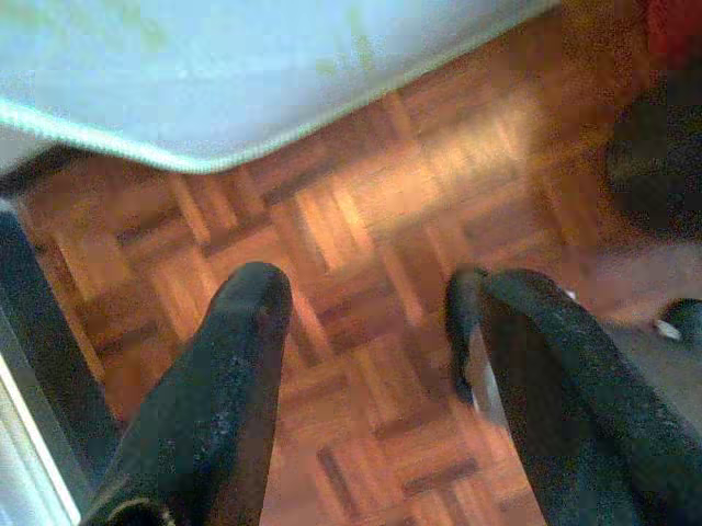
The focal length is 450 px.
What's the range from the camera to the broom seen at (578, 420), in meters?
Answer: Not visible.
